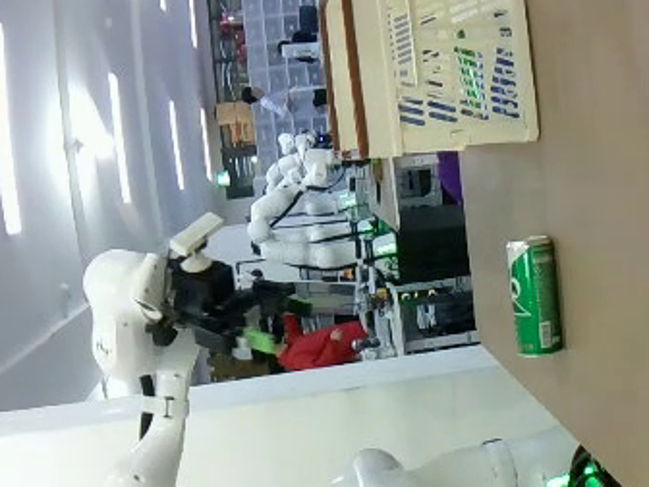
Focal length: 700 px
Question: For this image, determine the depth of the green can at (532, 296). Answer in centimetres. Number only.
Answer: 73

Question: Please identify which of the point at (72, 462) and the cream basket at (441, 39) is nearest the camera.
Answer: cream basket at (441, 39)

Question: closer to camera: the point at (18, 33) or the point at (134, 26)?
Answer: point at (18, 33)

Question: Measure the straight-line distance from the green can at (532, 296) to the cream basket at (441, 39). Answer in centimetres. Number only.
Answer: 29

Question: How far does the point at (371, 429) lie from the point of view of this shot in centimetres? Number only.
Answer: 178

